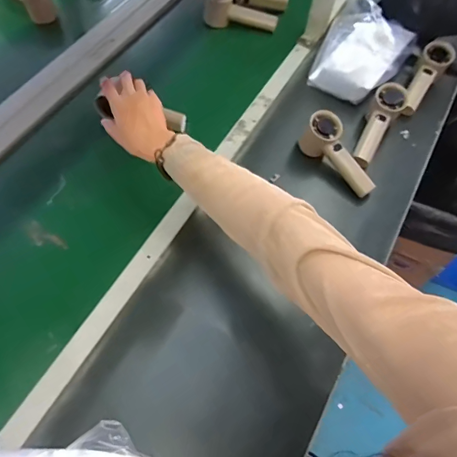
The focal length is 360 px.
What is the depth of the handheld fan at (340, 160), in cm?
63.1
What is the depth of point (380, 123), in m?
0.636
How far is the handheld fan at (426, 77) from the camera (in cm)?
71.3
